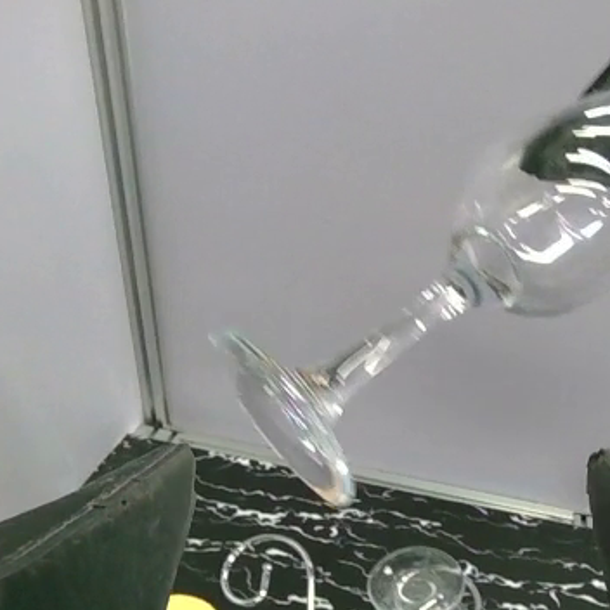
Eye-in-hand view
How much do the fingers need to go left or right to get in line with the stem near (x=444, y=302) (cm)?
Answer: 2.0 centimeters right.
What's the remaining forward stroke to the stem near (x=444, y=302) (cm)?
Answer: 10.1 centimeters.
